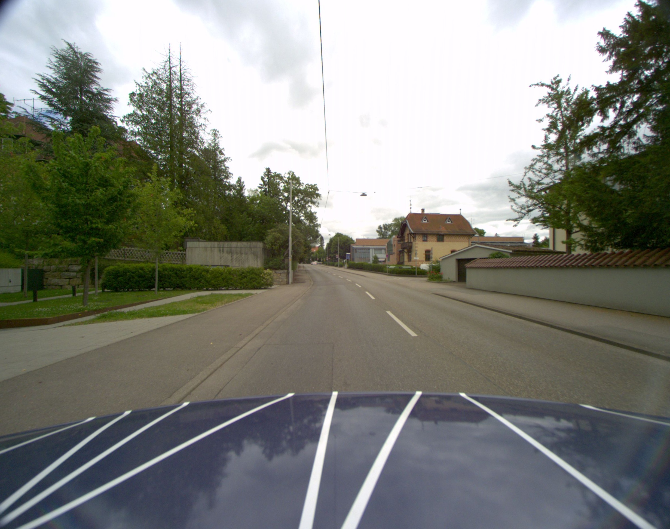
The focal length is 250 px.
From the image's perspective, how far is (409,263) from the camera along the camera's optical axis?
47954mm

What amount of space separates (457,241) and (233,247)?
1588 inches

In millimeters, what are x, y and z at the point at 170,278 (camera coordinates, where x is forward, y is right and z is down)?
(15266, -10135, 847)

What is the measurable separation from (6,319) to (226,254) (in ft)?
40.9

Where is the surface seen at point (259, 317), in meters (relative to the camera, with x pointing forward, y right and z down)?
(8.09, -2.45, 1.75)

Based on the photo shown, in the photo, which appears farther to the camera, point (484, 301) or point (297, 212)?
point (297, 212)

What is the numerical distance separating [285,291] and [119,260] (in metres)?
13.0

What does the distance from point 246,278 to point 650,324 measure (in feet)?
56.7

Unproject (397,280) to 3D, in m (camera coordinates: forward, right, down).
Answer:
(27.24, 6.95, 1.74)

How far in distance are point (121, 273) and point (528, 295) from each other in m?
21.5

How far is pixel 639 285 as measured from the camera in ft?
22.3

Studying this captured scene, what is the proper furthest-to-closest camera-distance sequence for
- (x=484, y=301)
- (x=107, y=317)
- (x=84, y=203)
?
(x=484, y=301) → (x=107, y=317) → (x=84, y=203)

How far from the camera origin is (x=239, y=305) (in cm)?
1048

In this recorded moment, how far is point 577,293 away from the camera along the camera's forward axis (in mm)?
8528

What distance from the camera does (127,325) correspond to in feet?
22.7

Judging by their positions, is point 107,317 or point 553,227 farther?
point 553,227

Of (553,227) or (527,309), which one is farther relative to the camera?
(553,227)

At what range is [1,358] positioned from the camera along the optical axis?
4441mm

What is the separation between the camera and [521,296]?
11.1m

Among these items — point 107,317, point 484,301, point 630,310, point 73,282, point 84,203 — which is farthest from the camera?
point 73,282

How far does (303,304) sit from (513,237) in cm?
7065

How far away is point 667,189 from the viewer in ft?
19.7

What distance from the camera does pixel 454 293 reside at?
14.5 m
